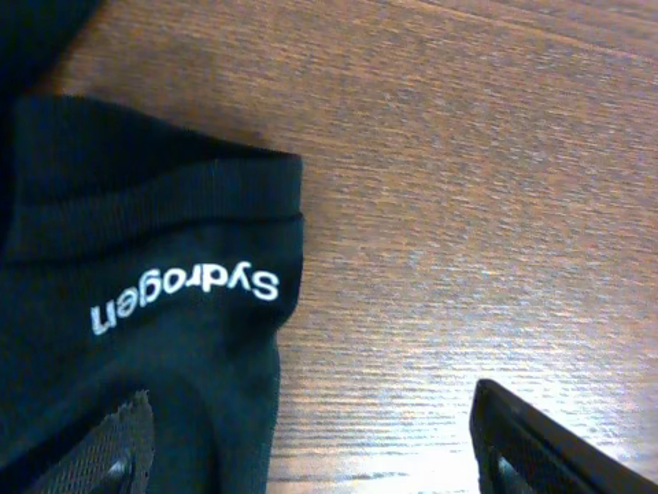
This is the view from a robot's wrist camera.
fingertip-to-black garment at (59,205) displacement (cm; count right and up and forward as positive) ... (-5.7, +3.7, +2.4)
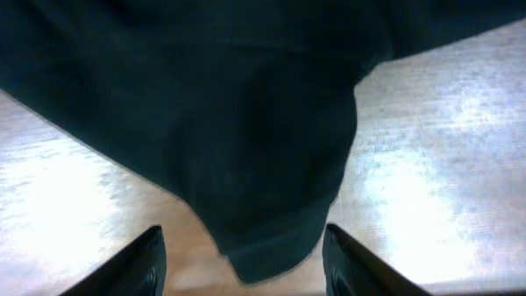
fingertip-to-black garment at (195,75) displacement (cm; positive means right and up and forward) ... (-2.3, +3.9, +6.5)
